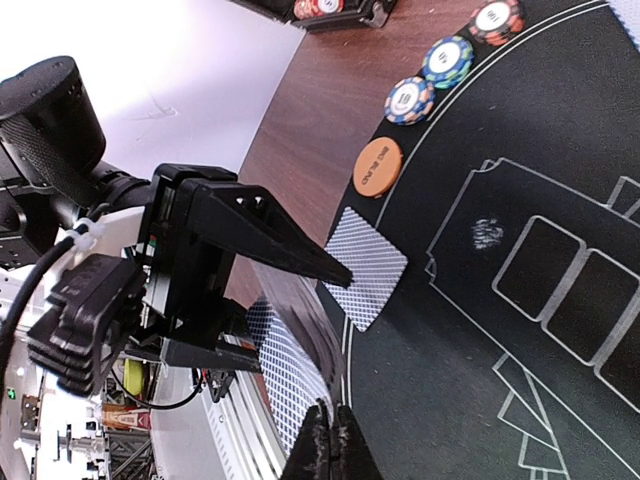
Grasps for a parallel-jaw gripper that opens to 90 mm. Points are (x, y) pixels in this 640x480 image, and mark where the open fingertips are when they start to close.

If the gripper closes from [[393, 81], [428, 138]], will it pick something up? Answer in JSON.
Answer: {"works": true}

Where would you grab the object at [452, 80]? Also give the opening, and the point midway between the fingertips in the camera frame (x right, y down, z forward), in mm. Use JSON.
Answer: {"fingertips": [[417, 73], [420, 132]], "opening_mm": 57, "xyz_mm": [71, -102, 235]}

